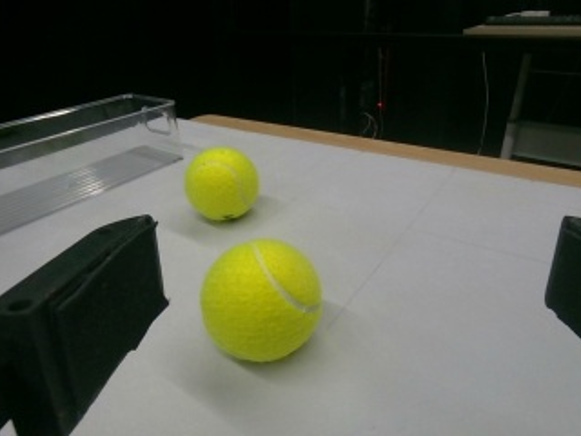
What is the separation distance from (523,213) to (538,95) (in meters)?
1.316

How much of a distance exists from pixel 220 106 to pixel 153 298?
4.222ft

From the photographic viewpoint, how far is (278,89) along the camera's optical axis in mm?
1408

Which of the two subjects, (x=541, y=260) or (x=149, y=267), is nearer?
(x=149, y=267)

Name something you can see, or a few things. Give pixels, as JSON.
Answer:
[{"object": "clear plastic tray", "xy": [48, 158]}]

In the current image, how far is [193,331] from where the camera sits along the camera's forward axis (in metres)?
0.251

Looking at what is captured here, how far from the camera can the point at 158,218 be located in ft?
1.260

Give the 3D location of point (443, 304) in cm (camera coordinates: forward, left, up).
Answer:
(25.2, -10.1, -5.7)

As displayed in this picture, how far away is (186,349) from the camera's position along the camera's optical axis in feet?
0.783

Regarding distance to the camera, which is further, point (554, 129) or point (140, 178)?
point (554, 129)

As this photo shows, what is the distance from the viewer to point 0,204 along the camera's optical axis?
375mm

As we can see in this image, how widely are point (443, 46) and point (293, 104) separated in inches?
23.93

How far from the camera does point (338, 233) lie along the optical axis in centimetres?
33.6

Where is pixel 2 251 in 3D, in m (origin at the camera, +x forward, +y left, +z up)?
(0.354, 0.244, -0.029)

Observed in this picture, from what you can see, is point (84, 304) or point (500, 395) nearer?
point (84, 304)

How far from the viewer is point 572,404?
18.4 cm

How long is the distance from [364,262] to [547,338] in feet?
0.420

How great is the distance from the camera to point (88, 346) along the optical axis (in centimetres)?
6.6
